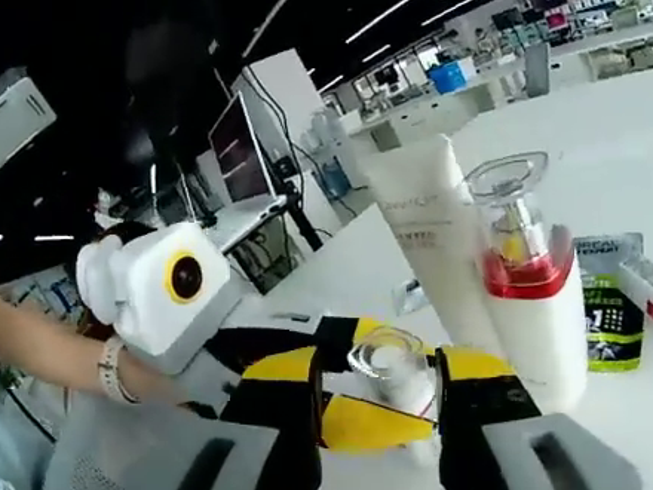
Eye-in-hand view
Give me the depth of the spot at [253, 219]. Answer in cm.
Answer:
61.9
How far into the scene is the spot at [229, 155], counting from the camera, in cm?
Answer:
76.0
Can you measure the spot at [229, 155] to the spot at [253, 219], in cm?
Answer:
24.8
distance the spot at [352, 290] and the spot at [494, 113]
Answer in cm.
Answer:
85.0
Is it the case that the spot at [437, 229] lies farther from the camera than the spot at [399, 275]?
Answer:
Nope
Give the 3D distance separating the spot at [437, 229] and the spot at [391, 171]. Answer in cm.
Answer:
3.5
